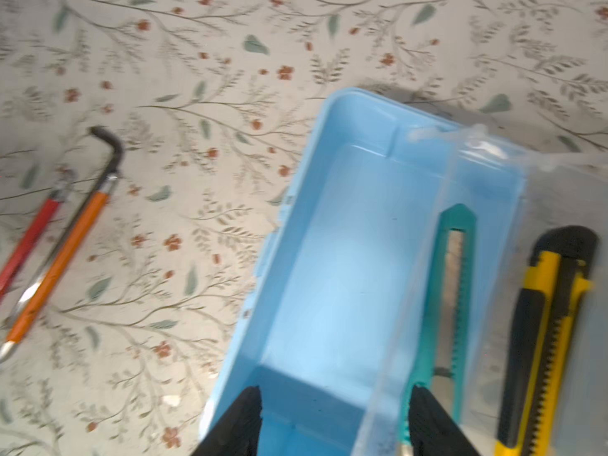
If the yellow-and-black utility knife at (556, 284) were shoved straight away from the teal utility knife at (437, 371), which way would it slide in the camera's view, right or left? right
If I poke the yellow-and-black utility knife at (556, 284) on its right side, will it slide toward the centre of the photo? yes
If this image were split down the middle into two tiles, which tile would lack the teal utility knife at (437, 371), left or right? left
